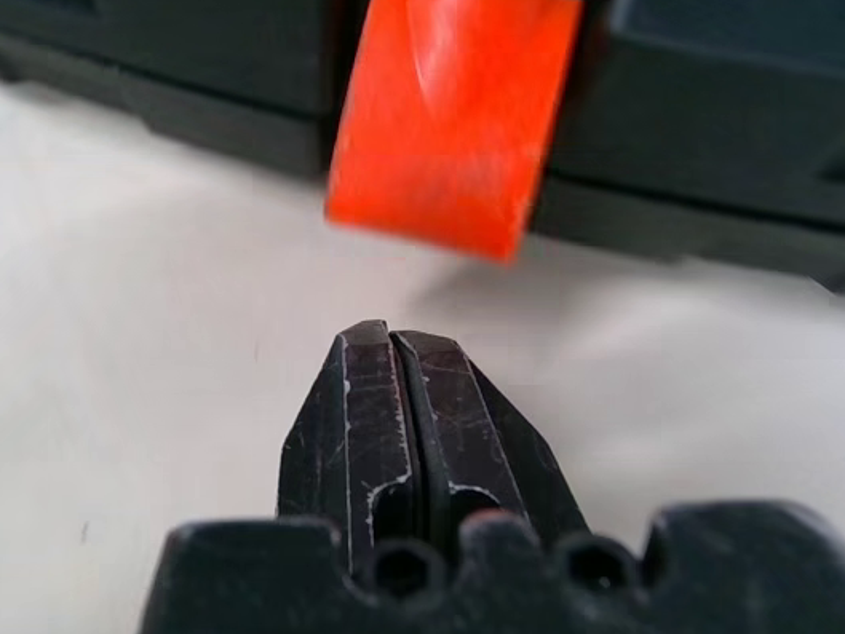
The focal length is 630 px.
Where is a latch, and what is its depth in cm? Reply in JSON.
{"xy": [451, 103], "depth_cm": 8.1}
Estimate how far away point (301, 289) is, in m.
0.130
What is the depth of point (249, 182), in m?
0.139
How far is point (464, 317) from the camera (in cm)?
12.6
